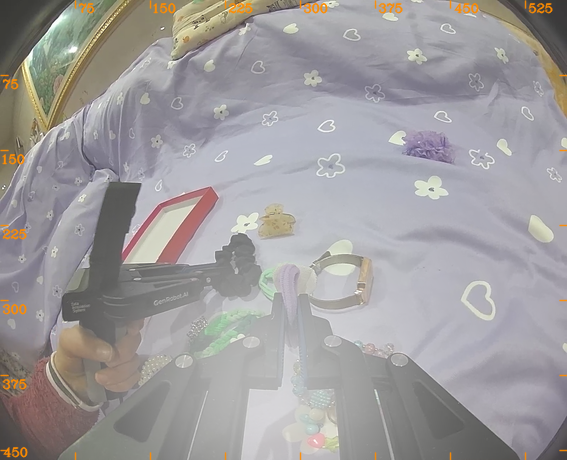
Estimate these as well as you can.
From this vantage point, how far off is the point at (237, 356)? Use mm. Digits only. 68
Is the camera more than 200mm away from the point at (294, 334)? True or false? False
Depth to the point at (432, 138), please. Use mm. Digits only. 226
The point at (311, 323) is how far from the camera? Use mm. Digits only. 90
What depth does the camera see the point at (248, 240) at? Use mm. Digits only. 256
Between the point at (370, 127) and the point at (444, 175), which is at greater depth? point at (370, 127)
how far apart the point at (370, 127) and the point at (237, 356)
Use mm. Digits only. 402
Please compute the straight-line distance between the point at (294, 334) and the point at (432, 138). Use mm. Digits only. 296
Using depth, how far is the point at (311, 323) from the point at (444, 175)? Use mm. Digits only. 247
